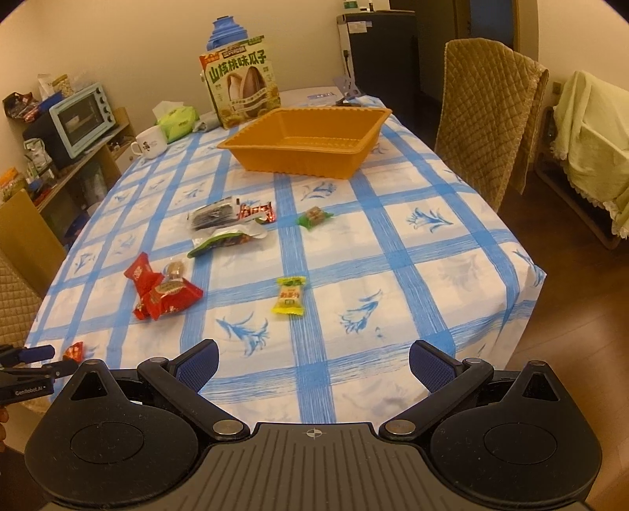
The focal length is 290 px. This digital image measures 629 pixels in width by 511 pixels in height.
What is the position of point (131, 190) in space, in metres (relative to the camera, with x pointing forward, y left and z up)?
(0.617, 0.459, 0.205)

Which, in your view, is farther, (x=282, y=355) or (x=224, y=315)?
(x=224, y=315)

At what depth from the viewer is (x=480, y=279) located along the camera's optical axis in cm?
28.6

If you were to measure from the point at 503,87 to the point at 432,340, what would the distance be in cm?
82.9

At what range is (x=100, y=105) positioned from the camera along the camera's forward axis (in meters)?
1.08

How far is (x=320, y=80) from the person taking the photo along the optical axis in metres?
1.29

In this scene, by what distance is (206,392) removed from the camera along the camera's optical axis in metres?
0.25

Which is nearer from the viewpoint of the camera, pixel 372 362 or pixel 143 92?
pixel 372 362

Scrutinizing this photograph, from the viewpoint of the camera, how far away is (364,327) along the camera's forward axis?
27.3cm

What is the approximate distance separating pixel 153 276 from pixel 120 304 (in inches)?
2.92

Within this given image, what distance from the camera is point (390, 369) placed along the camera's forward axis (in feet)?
0.79

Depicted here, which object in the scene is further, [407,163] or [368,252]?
[407,163]

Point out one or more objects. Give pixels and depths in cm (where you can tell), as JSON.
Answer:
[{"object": "toaster oven", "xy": [81, 116]}, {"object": "green candy", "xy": [313, 217], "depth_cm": 37.8}, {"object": "empty orange basket", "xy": [311, 144]}, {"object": "tissue pack", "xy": [177, 118], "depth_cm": 79.2}, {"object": "mug", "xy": [149, 144], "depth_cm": 71.0}, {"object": "large sunflower-seed bag", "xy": [242, 85], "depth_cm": 69.2}]

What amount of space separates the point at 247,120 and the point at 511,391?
896 millimetres

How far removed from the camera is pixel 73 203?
47.59 inches

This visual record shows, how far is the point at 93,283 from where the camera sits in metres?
0.39

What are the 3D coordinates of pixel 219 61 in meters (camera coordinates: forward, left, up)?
(0.613, 0.254, 0.564)

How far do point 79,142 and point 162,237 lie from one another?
117.6cm
